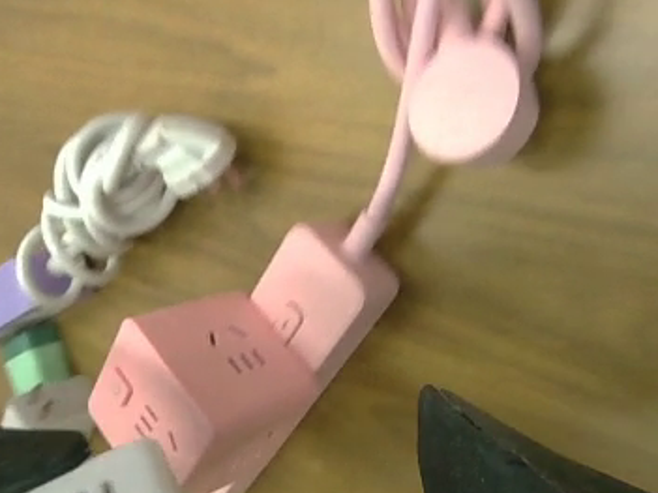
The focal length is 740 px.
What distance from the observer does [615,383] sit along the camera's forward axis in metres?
0.253

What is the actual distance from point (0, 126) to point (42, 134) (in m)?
0.051

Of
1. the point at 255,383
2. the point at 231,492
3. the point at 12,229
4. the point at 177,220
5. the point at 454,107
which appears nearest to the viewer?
the point at 454,107

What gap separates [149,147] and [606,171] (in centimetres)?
17.5

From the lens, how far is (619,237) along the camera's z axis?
0.247 metres

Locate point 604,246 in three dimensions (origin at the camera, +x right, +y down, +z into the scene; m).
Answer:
(0.087, 0.001, 0.251)

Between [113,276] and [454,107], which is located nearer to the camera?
[454,107]

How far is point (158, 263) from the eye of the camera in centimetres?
39.3

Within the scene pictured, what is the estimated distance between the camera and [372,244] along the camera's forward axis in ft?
0.940

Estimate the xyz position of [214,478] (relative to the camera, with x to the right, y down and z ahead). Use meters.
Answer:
(-0.045, 0.091, 0.282)

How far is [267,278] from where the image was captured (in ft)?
1.001

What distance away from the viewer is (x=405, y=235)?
29.5 centimetres

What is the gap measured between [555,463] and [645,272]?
0.154 metres

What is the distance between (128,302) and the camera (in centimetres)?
41.4

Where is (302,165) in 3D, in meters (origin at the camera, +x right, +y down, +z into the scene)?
(-0.012, -0.034, 0.322)

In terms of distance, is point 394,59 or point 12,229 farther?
point 12,229

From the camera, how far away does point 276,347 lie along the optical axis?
29.4 centimetres

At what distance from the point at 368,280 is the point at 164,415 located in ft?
0.299

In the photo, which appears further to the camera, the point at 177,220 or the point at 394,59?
the point at 177,220

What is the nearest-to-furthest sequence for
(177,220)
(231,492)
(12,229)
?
(231,492) < (177,220) < (12,229)

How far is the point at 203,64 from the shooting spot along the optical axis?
0.350 metres

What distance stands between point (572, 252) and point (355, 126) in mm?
97

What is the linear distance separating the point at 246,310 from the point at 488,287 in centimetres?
9.6
